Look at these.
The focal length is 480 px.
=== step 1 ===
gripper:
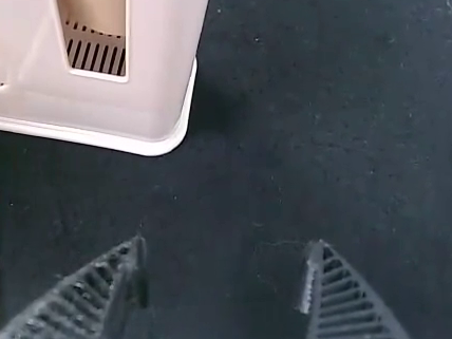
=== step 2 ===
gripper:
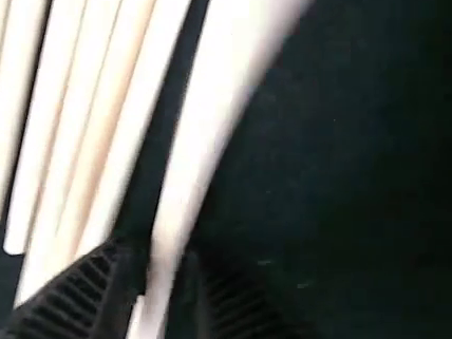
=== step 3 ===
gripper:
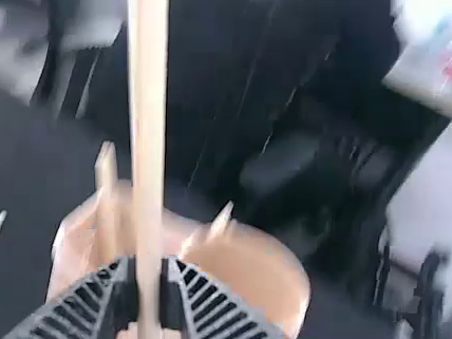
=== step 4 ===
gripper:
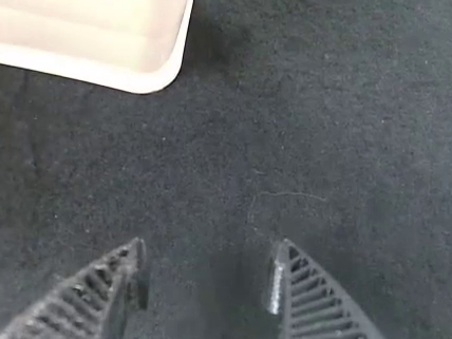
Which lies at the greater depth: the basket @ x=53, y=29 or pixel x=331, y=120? pixel x=331, y=120
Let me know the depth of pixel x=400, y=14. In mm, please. 242
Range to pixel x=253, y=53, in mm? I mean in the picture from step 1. 250
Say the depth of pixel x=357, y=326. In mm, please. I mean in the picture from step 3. 508
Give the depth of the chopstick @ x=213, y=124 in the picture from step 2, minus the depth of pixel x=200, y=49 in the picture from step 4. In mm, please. -109
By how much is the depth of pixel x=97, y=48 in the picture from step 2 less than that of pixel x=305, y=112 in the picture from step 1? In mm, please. 147
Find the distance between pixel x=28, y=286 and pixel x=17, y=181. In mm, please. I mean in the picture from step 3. 136
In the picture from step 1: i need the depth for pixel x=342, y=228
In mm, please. 221
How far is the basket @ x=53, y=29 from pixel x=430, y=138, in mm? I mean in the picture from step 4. 163
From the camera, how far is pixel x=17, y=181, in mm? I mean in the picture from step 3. 488
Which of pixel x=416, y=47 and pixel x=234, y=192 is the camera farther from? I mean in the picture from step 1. pixel x=416, y=47
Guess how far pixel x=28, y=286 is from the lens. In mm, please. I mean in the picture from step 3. 398
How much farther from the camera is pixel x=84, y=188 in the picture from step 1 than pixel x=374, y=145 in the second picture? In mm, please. 100
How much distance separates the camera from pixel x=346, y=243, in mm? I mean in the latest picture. 195
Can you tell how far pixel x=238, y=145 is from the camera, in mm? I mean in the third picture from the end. 107
